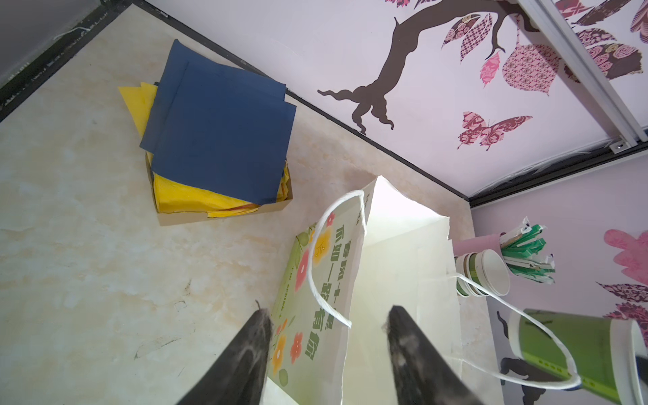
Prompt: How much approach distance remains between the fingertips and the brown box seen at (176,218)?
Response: Around 22.7 cm

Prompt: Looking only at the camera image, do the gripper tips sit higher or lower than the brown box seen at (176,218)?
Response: Lower

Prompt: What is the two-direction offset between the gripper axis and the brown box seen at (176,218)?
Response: 22.2 cm to the left, then 9.5 cm down

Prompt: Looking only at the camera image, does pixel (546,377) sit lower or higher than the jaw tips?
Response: Lower

